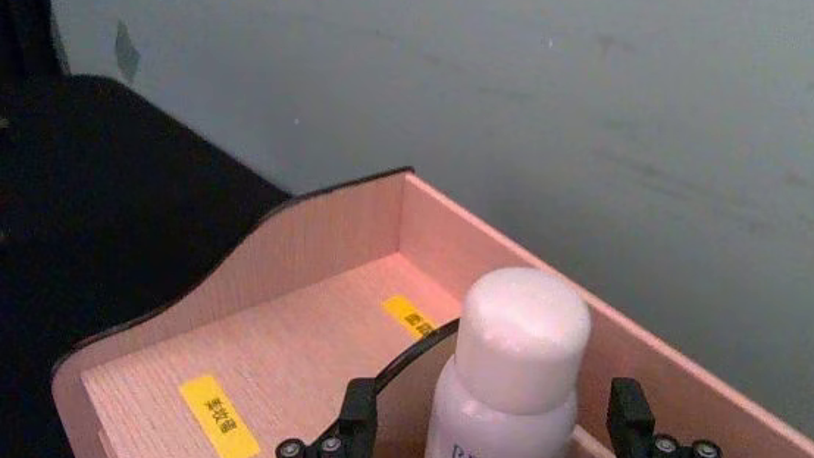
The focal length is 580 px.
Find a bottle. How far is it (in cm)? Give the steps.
Location: (504, 407)
Opposite edges: (436, 386), (574, 409)
Span in pixels = √((574 - 436)² + (409 - 386)²) = 140 px
True span ≈ 4.0 cm
Distance = focal length × true span / span in pixels = 580 × 4.0 / 140 = 16.6 cm
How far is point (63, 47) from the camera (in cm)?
83.2
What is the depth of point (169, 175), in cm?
55.9
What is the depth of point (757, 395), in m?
0.316
